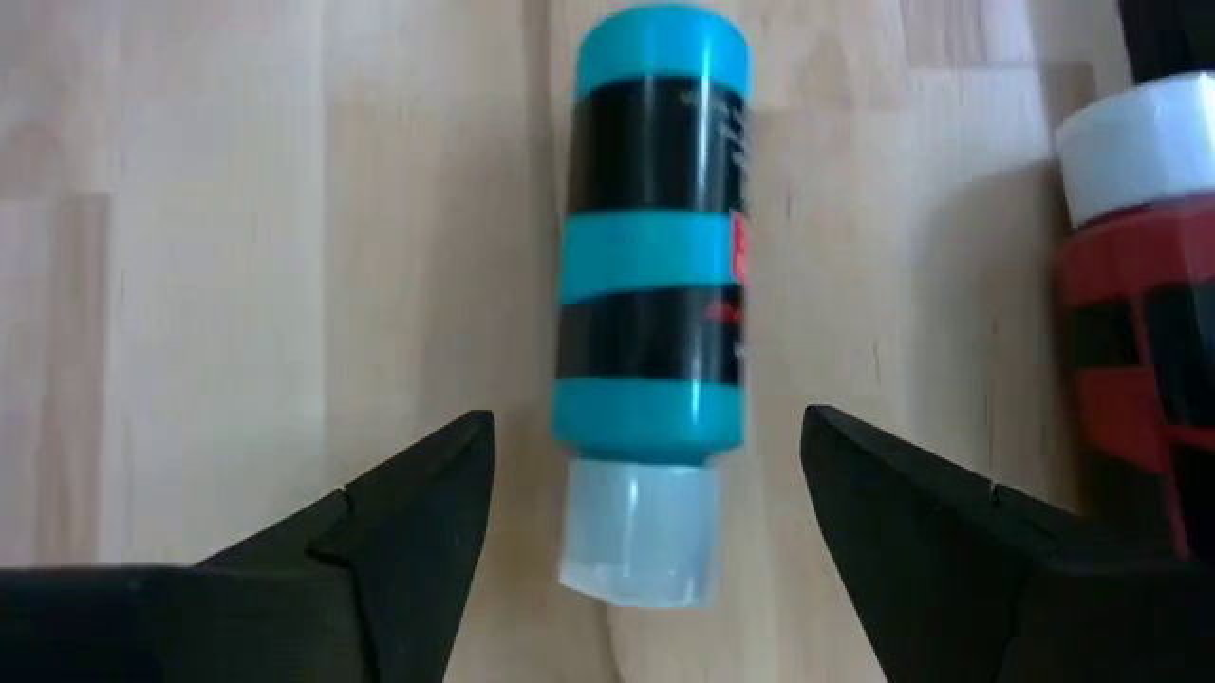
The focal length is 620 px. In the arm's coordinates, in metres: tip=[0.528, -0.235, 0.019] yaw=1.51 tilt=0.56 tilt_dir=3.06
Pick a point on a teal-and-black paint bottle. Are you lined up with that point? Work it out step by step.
Teal-and-black paint bottle: at (652, 285)
Spot straight below the gripper: (663, 446)
Error right in the image ≈ -0.002 m
Error up in the image ≈ 0.024 m
Image right, in the arm's axes = (cos(yaw), sin(yaw)) = (cos(1.51), sin(1.51)) = (0.061, 0.998)
Image up, in the arm's axes = (-sin(yaw), cos(yaw)) = (-0.998, 0.061)
Move = error right × image right + error up × image up = -0.002 × (0.061, 0.998) + 0.024 × (-0.998, 0.061) = (-0.024, -0.001) m
Target = tip + move = (0.528, -0.235) + (-0.024, -0.001) = (0.504, -0.236) m
Length of the move = √((-0.024)² + (-0.001)²) = 0.024 m
Lined up (within 0.02 m)? 0.024 ≥ 0.02, so no
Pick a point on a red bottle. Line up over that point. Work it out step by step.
Red bottle: at (1138, 285)
Spot straight below the gripper: (663, 446)
Error right in the image ≈ 0.086 m
Error up in the image ≈ 0.028 m
Image right, in the arm's axes = (cos(yaw), sin(yaw)) = (cos(1.51), sin(1.51)) = (0.061, 0.998)
Image up, in the arm's axes = (-sin(yaw), cos(yaw)) = (-0.998, 0.061)
Move = error right × image right + error up × image up = 0.086 × (0.061, 0.998) + 0.028 × (-0.998, 0.061) = (-0.023, 0.088) m
Target = tip + move = (0.528, -0.235) + (-0.023, 0.088) = (0.505, -0.147) m
Length of the move = √((-0.023)² + 0.088²) = 0.091 m
Lined up to begin with (within 0.02 m)? 0.091 ≥ 0.02, so no
